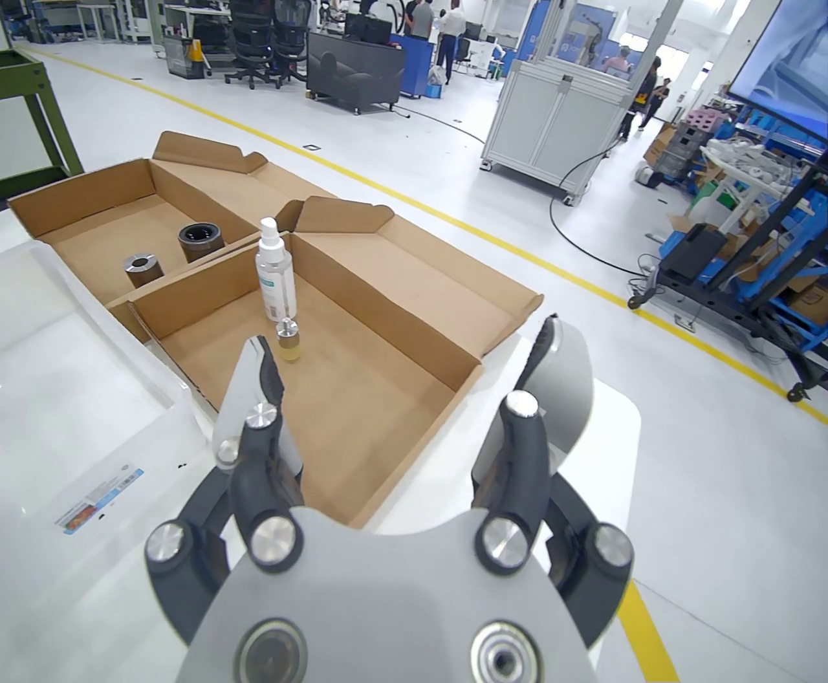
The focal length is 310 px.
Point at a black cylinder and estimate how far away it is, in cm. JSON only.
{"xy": [200, 240], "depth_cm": 38.2}
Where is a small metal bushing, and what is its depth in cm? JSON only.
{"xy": [141, 268], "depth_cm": 36.6}
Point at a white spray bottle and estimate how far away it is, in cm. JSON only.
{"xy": [275, 278], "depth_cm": 35.2}
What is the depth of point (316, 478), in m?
0.29
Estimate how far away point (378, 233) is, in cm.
59.2
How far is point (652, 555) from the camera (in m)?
0.82
